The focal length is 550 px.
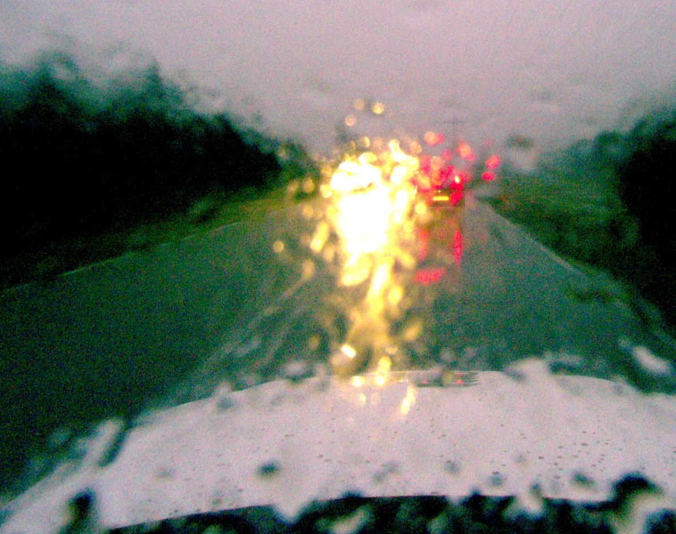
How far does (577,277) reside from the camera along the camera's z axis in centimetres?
725

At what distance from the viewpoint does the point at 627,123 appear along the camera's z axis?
1274 centimetres

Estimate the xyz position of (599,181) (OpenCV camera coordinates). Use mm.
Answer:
(6779, -2097, 13103)

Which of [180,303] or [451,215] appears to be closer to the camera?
[180,303]

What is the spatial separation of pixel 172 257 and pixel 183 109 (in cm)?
2460

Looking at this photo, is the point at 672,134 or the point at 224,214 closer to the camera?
the point at 672,134

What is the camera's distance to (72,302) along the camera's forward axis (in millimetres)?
7378

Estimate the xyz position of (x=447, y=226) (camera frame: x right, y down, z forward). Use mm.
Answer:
(3485, -1230, 16902)

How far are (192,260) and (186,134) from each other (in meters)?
18.3

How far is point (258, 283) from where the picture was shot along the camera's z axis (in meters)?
7.83

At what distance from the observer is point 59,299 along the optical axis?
751cm

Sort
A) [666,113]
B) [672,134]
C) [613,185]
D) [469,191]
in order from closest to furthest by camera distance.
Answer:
[672,134] < [666,113] < [613,185] < [469,191]

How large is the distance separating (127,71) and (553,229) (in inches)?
644

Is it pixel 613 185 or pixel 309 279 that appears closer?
pixel 309 279

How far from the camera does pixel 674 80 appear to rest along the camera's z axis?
32.4 feet

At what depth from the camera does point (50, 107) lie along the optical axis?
1660 cm

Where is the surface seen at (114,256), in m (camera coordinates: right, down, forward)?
(-4.03, -0.27, 11.08)

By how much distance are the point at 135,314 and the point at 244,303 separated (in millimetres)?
1126

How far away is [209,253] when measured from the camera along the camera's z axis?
10.6 m

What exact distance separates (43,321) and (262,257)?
4004 millimetres

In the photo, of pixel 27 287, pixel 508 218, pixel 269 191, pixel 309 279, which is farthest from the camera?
pixel 269 191

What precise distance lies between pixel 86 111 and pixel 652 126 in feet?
50.7

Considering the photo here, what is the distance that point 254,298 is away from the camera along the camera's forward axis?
6.98 meters
